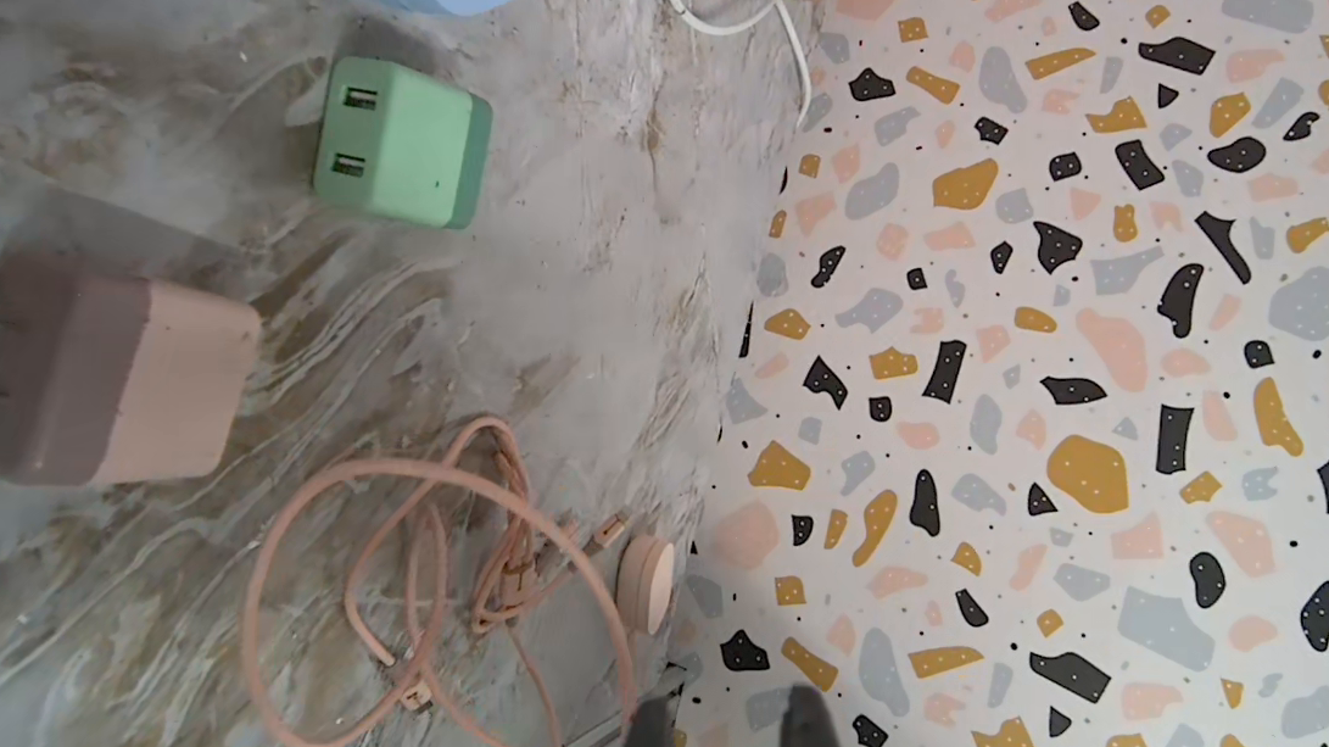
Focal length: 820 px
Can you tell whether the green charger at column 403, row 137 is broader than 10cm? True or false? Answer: false
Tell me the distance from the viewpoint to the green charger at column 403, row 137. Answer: ~0.232m
